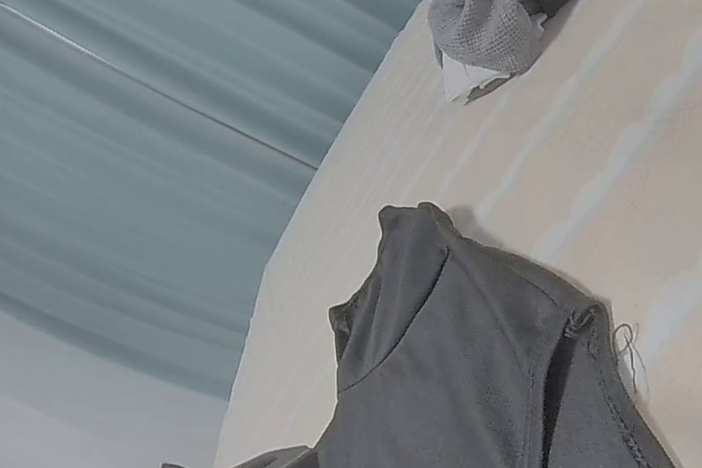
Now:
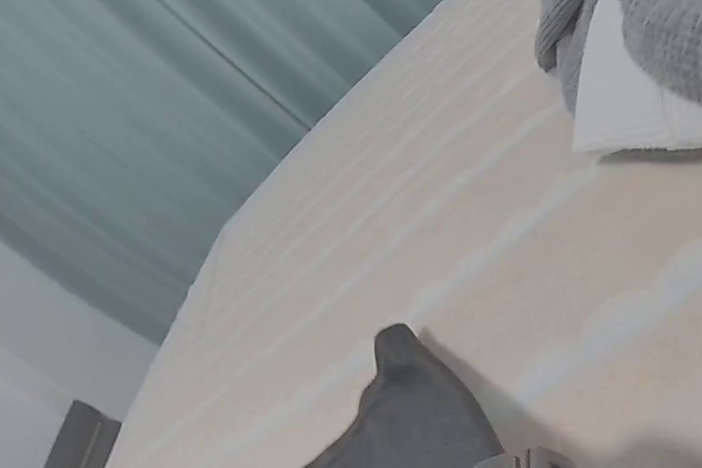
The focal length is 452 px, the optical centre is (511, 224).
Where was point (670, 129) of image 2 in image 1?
[473, 79]
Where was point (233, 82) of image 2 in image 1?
[243, 147]
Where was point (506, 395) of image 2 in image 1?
[432, 203]
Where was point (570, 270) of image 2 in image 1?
[452, 150]
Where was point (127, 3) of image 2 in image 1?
[135, 103]
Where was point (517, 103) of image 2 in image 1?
[438, 93]
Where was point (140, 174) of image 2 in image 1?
[179, 247]
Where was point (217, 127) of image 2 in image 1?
[238, 188]
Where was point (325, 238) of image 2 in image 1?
[350, 214]
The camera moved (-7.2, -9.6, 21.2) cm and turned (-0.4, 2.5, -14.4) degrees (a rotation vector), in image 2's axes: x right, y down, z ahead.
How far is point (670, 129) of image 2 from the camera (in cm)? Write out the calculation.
Same point in image 1: (473, 79)
Lens distortion: small
With the camera's turn undone = (473, 79) rotated by (0.4, -2.5, 14.4) degrees = (491, 68)
Parallax in x = 491 - 670 = -179 px
Pixels from centre = 491 - 511 = -20 px
Depth = (focal length * move right - pixels from centre * move ahead) / parallax = (452 * (-7.2) - (-20) * 21.2) / (-179) = (-3254.4 - (-424)) / (-179) = -2830.4 / (-179) = 15.8 cm
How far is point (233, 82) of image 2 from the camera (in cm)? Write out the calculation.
Same point in image 1: (243, 147)
Lens distortion: too large to triangulate
Depth: about 133.5 cm
